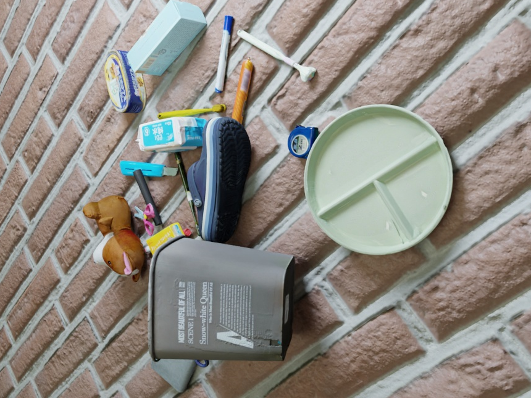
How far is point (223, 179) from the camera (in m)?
1.01
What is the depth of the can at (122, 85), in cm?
126.9
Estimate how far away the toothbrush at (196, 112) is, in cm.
115.9
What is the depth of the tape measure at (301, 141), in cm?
97.1
